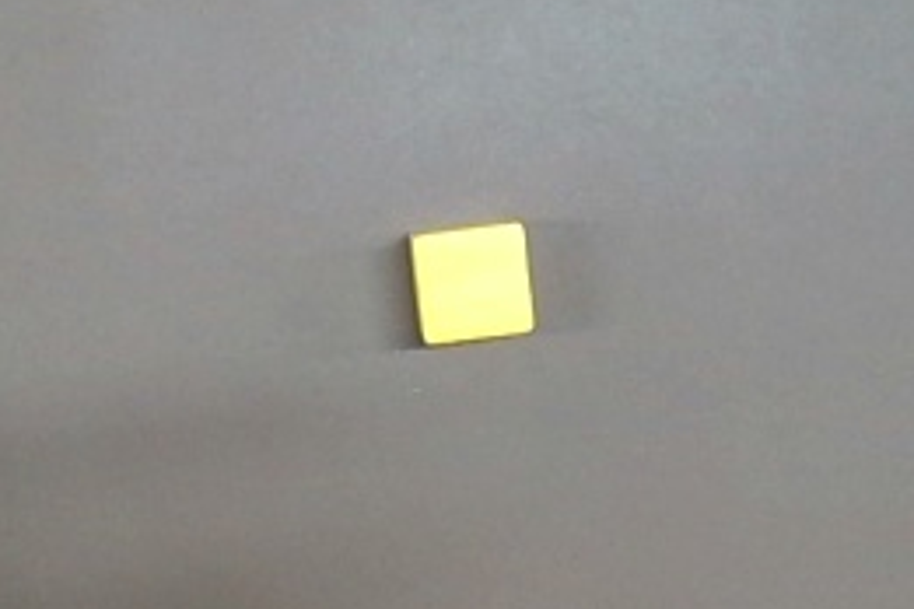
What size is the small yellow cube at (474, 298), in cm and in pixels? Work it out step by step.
Real span ≈ 5.2 cm
Edge pixels: (465, 227), (479, 338)
Apparent span = √((479 − 465)² + (338 − 227)²) = 112 px
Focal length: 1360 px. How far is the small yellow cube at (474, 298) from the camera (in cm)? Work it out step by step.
Depth = focal length × real span / apparent span = 1360 × 5.2 / 112 = 63.1 cm
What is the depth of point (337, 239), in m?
0.657
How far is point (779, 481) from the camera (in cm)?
67.4
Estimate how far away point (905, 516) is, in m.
0.676
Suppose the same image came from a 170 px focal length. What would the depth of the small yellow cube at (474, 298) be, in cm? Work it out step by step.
Depth = focal length × real span / apparent span = 170 × 5.2 / 112 = 7.9 cm
